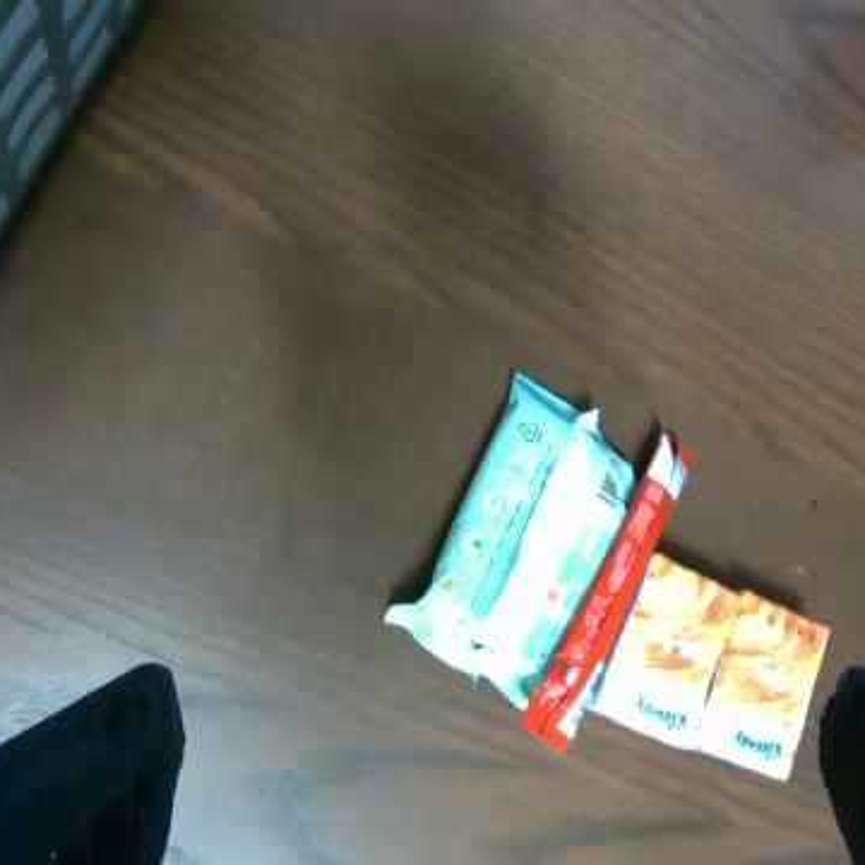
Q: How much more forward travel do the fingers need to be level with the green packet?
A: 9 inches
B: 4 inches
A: A
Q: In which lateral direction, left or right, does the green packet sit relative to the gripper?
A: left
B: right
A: B
